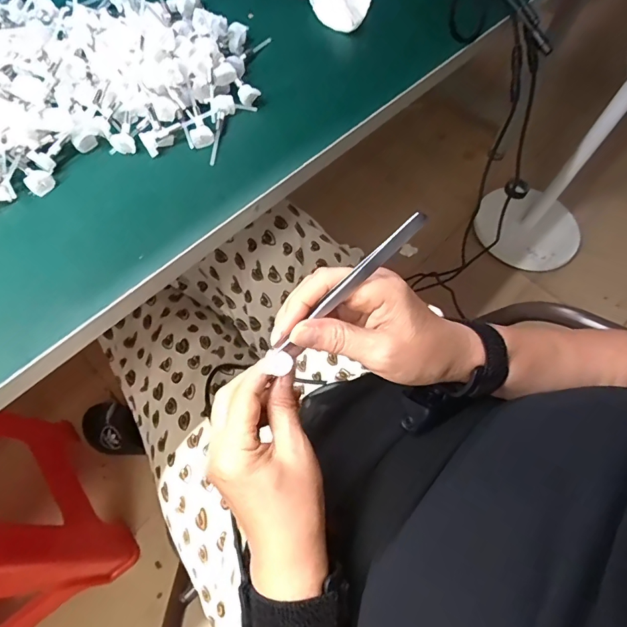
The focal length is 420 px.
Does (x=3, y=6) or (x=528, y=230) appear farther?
(x=528, y=230)

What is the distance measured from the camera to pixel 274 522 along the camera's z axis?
0.813 ft

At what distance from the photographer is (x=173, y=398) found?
0.468m

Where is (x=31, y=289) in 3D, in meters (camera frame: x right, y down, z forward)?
(-0.202, -0.018, 0.302)

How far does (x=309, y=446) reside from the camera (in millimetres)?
280

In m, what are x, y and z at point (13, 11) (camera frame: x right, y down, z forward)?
(-0.299, -0.301, 0.418)

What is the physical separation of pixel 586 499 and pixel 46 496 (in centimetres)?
80.6

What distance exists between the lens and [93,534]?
0.750 meters

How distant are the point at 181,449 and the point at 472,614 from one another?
12.22 inches

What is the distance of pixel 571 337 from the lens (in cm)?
33.9

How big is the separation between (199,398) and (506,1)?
53.0 cm

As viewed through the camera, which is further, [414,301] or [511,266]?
[511,266]

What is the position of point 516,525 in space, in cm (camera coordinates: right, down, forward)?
(11.2, 11.7, 23.3)

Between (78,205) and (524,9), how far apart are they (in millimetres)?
472

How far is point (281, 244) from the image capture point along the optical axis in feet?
1.612

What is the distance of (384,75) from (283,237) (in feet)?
0.709

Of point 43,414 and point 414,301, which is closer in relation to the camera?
point 414,301

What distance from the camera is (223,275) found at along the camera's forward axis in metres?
0.508

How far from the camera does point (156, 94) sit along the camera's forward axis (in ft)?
1.188

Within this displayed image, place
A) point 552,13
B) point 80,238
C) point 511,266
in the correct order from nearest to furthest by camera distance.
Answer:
point 80,238 < point 552,13 < point 511,266

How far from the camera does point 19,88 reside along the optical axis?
355 millimetres

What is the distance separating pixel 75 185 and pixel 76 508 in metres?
0.655

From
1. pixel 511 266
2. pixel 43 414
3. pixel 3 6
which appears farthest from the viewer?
pixel 511 266
